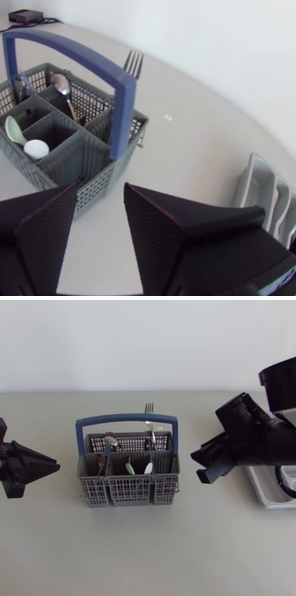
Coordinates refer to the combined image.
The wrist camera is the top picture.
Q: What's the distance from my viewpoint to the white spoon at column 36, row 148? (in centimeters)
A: about 16.7 cm
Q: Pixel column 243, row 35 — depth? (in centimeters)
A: about 45.3 cm
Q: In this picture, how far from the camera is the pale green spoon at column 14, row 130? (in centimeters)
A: about 17.0 cm
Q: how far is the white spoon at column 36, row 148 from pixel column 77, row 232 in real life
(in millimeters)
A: about 146 mm
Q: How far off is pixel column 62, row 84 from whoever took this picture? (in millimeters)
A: about 261 mm
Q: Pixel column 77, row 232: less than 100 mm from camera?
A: no
